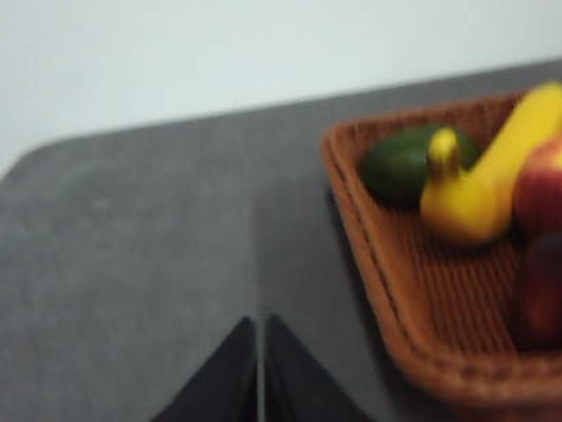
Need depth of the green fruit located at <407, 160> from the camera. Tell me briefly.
Its depth is about 0.419 meters.

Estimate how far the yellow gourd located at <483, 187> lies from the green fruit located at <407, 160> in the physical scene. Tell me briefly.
It's about 0.076 meters.

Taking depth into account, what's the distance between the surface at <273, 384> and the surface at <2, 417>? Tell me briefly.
Somewhere around 0.285 meters.

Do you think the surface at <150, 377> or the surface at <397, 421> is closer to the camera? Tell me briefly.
The nearer one is the surface at <397, 421>.

